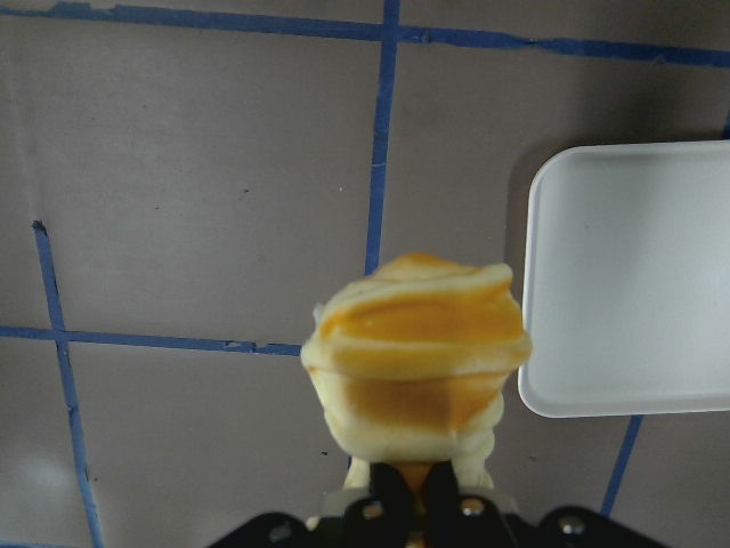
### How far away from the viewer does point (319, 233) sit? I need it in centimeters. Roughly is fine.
39

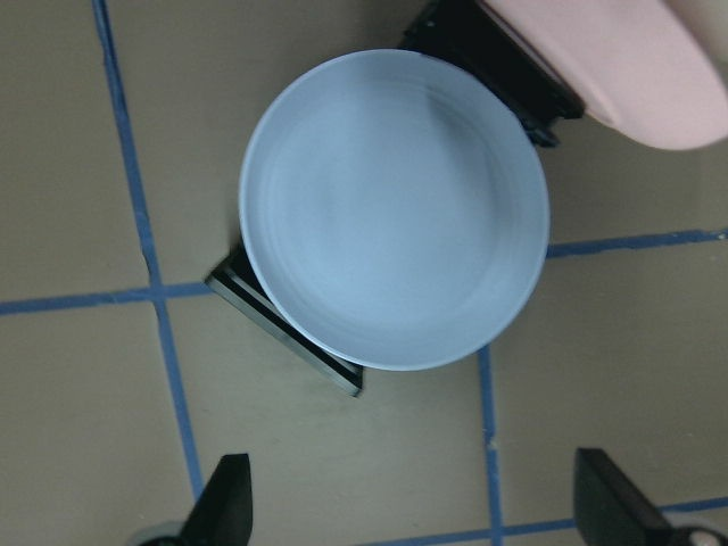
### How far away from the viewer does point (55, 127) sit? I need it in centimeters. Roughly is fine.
36

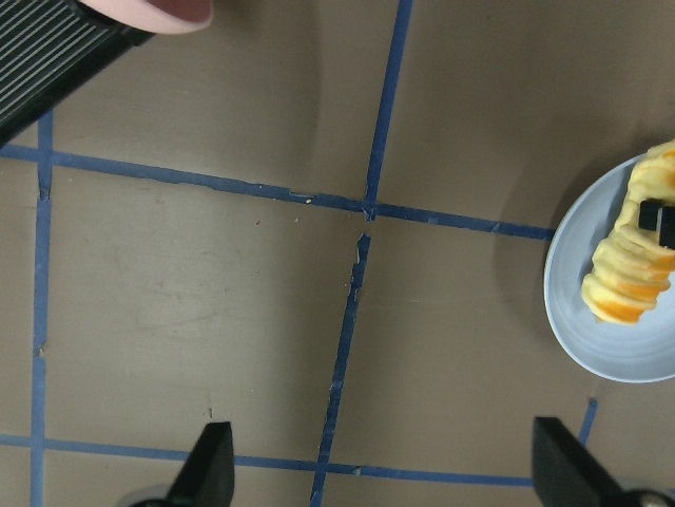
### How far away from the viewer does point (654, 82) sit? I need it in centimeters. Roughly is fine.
38

